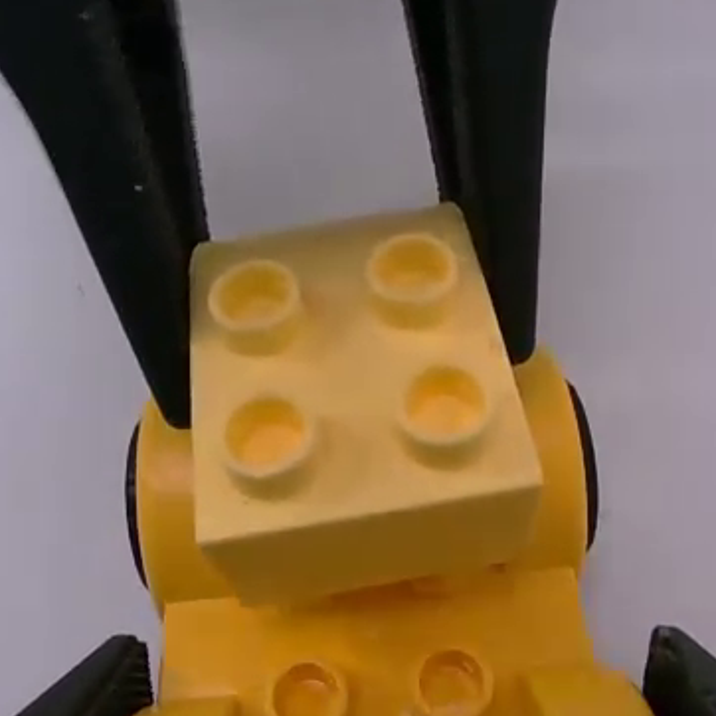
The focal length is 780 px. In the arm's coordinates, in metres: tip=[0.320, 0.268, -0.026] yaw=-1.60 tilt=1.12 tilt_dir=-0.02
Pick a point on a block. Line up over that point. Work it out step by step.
Block: at (362, 440)
Spot straight below the gripper: (395, 679)
Offset right in the image ≈ -0.002 m
Offset up in the image ≈ 0.013 m
Image right, in the arm's axes = (cos(yaw), sin(yaw)) = (cos(-1.60), sin(-1.60)) = (-0.029, -1.000)
Image up, in the arm's axes = (-sin(yaw), cos(yaw)) = (1.000, -0.029)
Move = offset right × image right + offset up × image up = -0.002 × (-0.029, -1.000) + 0.013 × (1.000, -0.029) = (0.013, 0.002) m
New position = tip + move = (0.320, 0.268) + (0.013, 0.002) = (0.333, 0.270) m
Length of the move = √(0.013² + 0.002²) = 0.013 m
Lined up before the move (within 0.02 m)? 0.013 < 0.02, so yes
